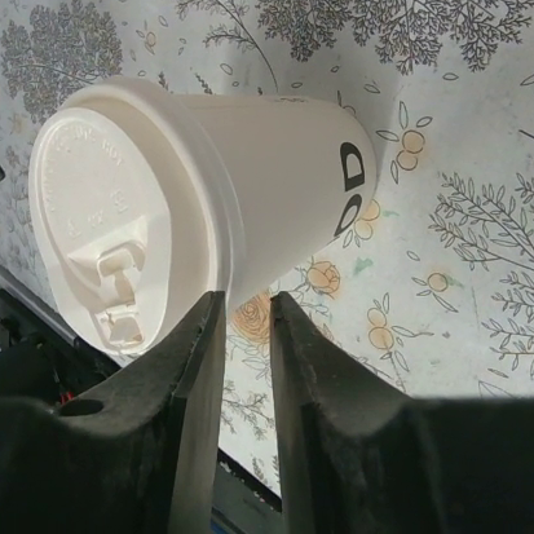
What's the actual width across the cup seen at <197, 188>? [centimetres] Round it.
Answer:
7 cm.
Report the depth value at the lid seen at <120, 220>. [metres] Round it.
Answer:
0.17 m.
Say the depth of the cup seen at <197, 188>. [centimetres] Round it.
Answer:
15 cm.
